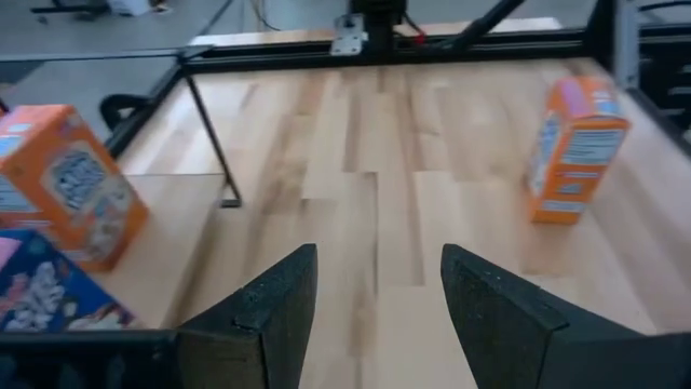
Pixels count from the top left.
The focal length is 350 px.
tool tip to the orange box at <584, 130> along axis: 18 cm.
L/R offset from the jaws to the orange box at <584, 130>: 18 cm to the right.
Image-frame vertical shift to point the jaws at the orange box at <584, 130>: Up.
